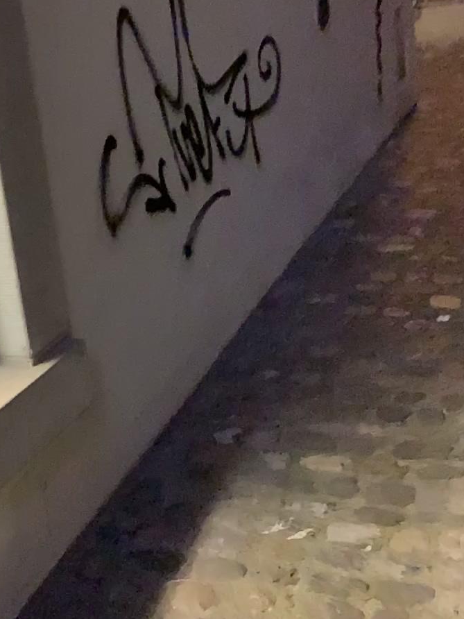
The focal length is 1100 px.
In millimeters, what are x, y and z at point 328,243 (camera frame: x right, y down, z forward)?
(307, -211, 3540)

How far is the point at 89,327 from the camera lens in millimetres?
2260

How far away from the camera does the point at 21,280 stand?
202 cm

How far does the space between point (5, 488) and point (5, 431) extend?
0.39ft

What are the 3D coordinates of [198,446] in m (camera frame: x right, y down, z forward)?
(-0.08, 0.30, 2.48)

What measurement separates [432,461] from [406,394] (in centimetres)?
29

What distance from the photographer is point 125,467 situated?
2.42 m

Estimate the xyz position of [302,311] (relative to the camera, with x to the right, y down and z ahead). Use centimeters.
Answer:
(19, 0, 307)

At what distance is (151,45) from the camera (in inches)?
99.3

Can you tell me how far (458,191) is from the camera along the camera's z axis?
3896 mm

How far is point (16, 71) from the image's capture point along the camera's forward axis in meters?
1.94

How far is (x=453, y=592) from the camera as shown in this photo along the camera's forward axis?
1959 millimetres

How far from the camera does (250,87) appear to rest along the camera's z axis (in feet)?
10.2

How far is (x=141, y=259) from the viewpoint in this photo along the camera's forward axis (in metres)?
2.51
